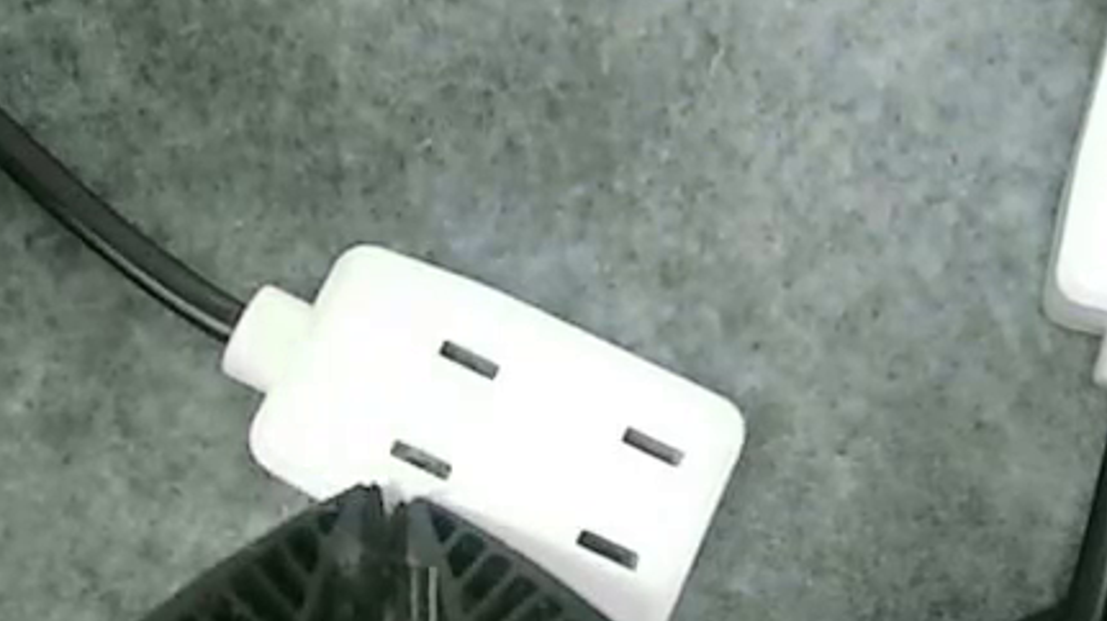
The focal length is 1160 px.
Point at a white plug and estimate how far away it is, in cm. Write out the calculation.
Pixel: (419, 386)
Opposite edges: (238, 321), (706, 527)
Size in pixels = √((706 - 238)² + (527 - 321)²) = 511 px
Real size ≈ 5.9 cm
Distance = focal length × real size / size in pixels = 1160 × 5.9 / 511 = 13.4 cm
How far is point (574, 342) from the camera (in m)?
0.13
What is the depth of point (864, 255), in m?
0.16
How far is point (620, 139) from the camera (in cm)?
15.5
